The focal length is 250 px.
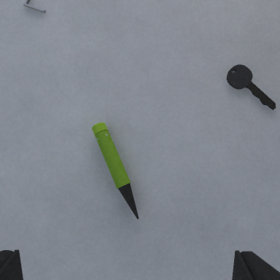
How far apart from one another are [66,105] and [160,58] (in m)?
0.099

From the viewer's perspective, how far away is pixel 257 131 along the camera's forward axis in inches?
7.91

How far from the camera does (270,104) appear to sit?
0.654ft

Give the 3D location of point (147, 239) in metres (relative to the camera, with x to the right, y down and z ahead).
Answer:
(0.007, 0.083, 0.206)

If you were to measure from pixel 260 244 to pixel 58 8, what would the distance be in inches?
11.21

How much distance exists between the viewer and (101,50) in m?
0.240

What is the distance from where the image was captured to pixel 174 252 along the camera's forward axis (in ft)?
0.658

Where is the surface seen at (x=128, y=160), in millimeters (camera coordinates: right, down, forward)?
(-10, 18, 219)

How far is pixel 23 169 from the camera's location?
0.780ft

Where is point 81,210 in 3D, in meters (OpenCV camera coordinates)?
(-0.050, 0.062, 0.221)

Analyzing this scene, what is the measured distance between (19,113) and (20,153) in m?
0.039

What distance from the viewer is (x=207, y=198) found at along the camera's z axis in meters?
0.201

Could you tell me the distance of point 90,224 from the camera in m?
0.218

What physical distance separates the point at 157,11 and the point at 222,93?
0.101m

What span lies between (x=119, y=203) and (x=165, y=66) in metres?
0.129

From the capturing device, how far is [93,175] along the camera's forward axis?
22.3 cm

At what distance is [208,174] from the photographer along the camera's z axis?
204 mm
